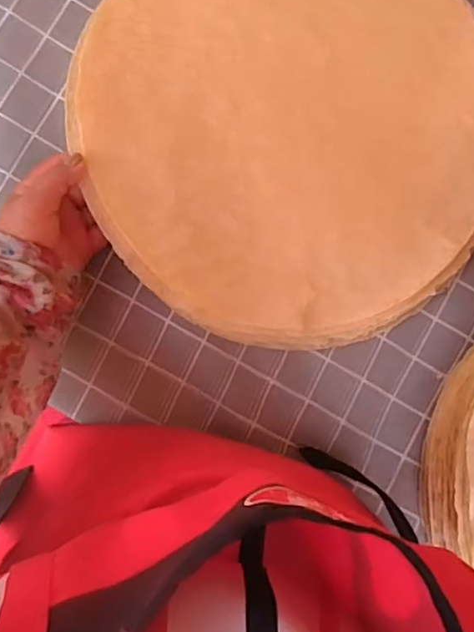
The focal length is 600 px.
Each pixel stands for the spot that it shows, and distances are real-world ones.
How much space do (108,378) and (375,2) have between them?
1.316 ft

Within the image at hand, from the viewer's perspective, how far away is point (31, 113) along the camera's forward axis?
0.49 metres

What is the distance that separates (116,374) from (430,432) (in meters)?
0.28

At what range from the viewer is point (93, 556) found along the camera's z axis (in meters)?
0.27

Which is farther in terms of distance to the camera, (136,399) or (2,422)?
(136,399)

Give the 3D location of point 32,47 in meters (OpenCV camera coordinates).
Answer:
(-0.174, -0.228, 0.492)

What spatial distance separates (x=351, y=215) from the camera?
515 millimetres

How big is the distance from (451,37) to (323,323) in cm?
27.9

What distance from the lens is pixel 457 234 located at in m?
0.51

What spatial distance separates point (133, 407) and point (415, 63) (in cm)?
38.6

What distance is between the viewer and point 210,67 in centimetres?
50.0

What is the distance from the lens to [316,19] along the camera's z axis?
50.4 centimetres

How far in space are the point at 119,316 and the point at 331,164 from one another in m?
0.23

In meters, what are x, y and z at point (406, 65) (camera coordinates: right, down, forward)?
(0.151, -0.223, 0.508)

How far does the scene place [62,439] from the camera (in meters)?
0.51

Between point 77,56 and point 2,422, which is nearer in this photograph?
point 2,422

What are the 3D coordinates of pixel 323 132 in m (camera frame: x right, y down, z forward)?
(0.076, -0.162, 0.511)

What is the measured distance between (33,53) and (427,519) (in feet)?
1.70

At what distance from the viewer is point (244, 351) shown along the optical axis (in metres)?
0.52

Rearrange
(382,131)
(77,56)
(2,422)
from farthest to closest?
(382,131) → (77,56) → (2,422)

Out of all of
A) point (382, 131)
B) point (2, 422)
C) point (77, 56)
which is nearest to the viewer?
point (2, 422)

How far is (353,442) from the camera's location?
1.727ft
